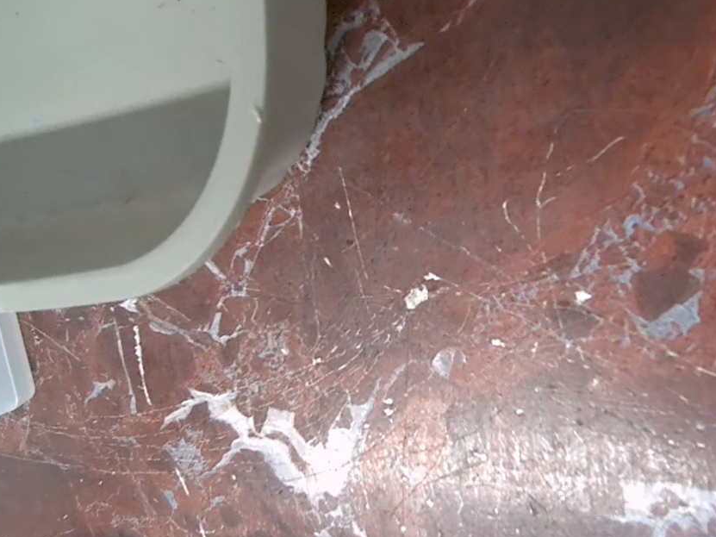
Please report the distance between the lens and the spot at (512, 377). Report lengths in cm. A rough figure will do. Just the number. 18
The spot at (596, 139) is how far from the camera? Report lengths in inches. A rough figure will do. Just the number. 6
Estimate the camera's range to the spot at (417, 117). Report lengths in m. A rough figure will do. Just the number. 0.17
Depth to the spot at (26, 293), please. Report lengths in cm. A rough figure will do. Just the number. 16
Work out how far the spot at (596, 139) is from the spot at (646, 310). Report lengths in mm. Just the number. 48
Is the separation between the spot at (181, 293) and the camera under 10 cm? nope
